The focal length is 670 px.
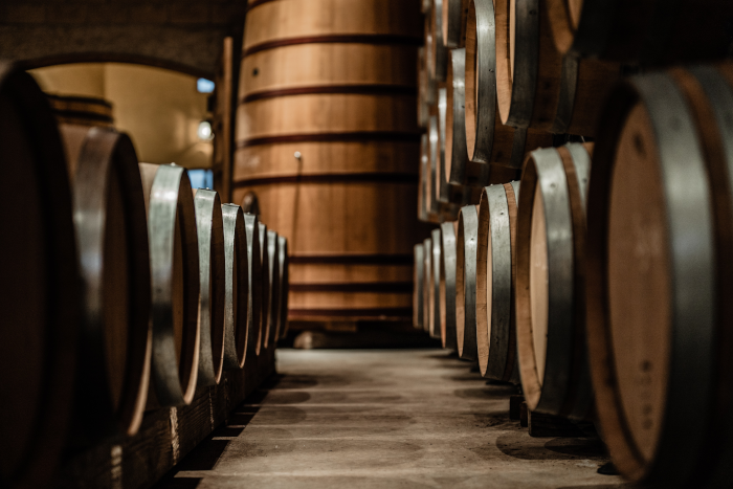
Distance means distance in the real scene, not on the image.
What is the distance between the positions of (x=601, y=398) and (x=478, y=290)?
1439mm

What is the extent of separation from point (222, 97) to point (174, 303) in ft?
24.8

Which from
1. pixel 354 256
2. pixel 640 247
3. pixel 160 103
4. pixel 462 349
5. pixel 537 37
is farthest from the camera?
pixel 160 103

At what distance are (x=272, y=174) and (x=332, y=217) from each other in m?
0.83

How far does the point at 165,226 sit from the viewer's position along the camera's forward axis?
2076 mm

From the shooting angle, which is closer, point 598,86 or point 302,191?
point 598,86

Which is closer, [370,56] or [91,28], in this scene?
[370,56]

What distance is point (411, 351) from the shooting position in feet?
24.0

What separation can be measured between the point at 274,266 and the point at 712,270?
158 inches

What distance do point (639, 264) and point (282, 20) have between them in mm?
6583

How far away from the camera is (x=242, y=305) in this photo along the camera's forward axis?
3.46 m

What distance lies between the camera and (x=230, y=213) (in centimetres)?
325

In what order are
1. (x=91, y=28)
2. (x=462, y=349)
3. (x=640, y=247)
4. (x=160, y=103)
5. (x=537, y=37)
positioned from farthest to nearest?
(x=160, y=103), (x=91, y=28), (x=462, y=349), (x=537, y=37), (x=640, y=247)

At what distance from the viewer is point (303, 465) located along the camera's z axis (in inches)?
105

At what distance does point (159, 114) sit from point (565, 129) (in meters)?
15.3

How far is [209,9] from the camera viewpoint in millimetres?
9875

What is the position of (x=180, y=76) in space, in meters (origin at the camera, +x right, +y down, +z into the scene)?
(-4.53, -4.09, 16.39)

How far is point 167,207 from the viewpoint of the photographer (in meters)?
2.11

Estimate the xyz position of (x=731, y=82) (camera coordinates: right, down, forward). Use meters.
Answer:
(0.65, -0.29, 1.20)

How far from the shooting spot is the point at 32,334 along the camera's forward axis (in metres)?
1.41

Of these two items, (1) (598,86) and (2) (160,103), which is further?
(2) (160,103)

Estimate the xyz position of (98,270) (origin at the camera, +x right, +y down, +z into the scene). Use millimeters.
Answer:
(-587, 57, 1475)

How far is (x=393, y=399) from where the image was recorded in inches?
167
